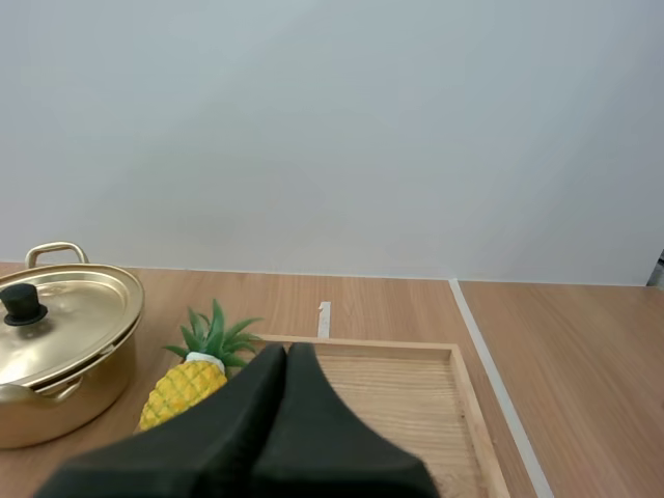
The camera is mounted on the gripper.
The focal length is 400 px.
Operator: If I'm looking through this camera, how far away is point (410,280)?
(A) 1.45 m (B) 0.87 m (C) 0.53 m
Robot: C
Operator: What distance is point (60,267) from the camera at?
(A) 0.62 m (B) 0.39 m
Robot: B
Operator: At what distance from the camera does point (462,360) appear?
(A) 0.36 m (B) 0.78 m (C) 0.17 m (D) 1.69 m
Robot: A
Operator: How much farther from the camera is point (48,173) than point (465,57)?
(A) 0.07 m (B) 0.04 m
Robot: A
